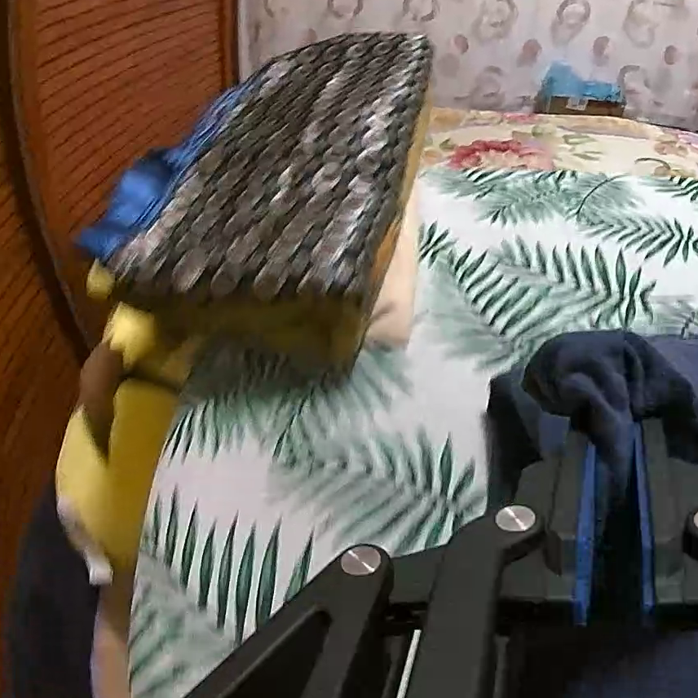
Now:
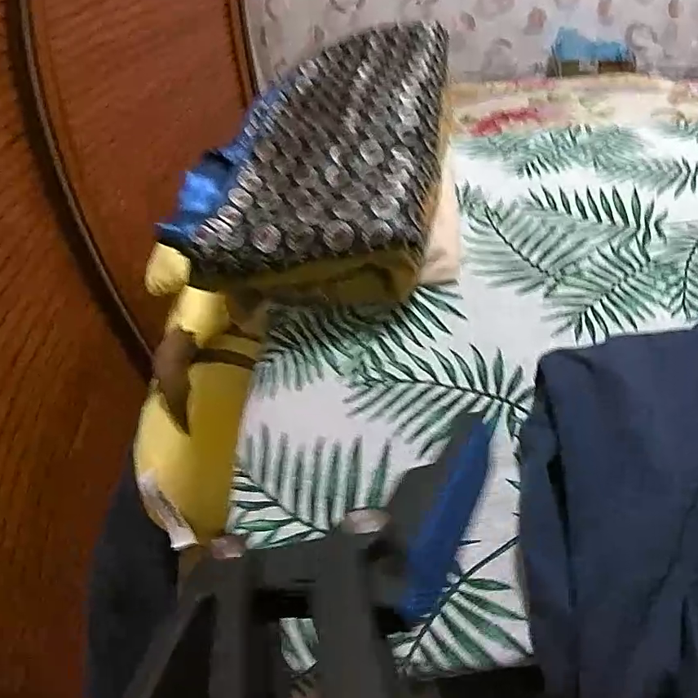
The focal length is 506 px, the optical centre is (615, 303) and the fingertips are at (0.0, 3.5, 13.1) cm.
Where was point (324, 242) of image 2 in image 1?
[251, 286]
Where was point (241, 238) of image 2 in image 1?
[160, 265]
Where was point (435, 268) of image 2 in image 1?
[384, 325]
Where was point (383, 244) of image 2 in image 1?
[318, 296]
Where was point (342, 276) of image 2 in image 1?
[271, 326]
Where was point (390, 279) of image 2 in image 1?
[328, 336]
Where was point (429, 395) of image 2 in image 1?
[363, 485]
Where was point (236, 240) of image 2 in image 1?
[153, 267]
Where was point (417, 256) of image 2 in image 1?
[363, 311]
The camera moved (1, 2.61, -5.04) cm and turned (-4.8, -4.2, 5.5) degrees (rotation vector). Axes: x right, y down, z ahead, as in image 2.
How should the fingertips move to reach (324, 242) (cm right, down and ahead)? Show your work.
Match in image 1: (251, 286)
Lens distortion: too large to triangulate
Depth by eye ≈ 26.6 cm
Right of the camera ≈ -17.4 cm
Down from the camera ≈ -3.6 cm
Offset = (right, down, depth) - fingertips = (-17.4, -3.6, 26.6) - (0.0, 3.5, 13.1) = (-17.4, -7.1, 13.5) cm
Would the fingertips close on that exact spot? no
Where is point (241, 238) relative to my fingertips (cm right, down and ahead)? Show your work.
Match in image 1: (160, 265)
Lens distortion: too large to triangulate
Depth by eye ≈ 24.6 cm
Right of the camera ≈ -22.9 cm
Down from the camera ≈ -4.0 cm
Offset = (right, down, depth) - fingertips = (-22.9, -4.0, 24.6) - (0.0, 3.5, 13.1) = (-22.9, -7.5, 11.5) cm
Would the fingertips close on that exact spot? no
